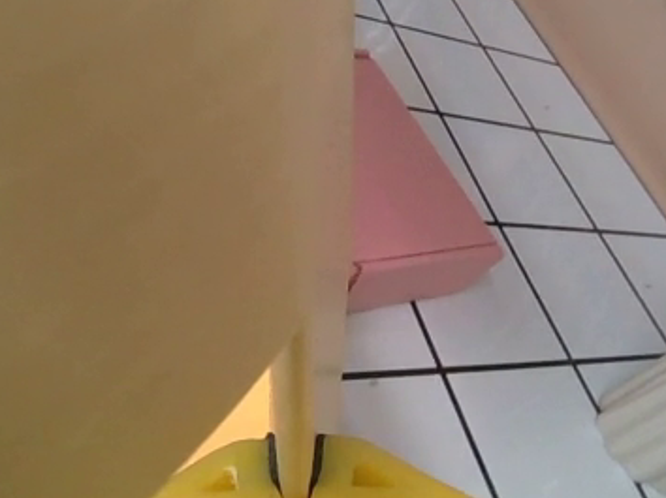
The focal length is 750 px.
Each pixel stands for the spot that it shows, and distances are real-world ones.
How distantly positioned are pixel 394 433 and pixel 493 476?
5.4 centimetres

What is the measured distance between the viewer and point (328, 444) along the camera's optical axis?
9.0cm

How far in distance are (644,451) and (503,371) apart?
7.9cm

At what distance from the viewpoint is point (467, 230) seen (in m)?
0.389

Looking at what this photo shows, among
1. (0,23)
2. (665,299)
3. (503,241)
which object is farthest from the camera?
(665,299)

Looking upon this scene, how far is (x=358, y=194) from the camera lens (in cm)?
36.3

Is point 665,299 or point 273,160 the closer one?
point 273,160

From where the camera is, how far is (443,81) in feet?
1.868

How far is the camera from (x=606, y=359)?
454 mm

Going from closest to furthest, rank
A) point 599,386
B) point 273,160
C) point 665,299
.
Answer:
point 273,160
point 599,386
point 665,299

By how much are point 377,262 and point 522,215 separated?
19.9cm

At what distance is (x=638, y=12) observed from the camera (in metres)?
0.677

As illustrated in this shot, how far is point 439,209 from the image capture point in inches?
15.31

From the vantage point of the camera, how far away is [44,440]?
5.2 centimetres

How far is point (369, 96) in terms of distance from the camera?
0.423 meters

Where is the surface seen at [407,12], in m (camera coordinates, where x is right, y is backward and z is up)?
(0.062, -0.615, 0.197)

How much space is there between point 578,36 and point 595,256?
30.1 centimetres

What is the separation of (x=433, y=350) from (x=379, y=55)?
9.90 inches

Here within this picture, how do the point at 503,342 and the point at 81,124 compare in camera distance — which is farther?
the point at 503,342

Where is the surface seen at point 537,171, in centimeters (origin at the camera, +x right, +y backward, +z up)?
(14.9, -55.2, 5.7)

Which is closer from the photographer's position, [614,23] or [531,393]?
[531,393]

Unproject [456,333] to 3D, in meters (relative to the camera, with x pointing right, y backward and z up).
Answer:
(0.065, -0.403, -0.045)

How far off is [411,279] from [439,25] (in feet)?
1.102
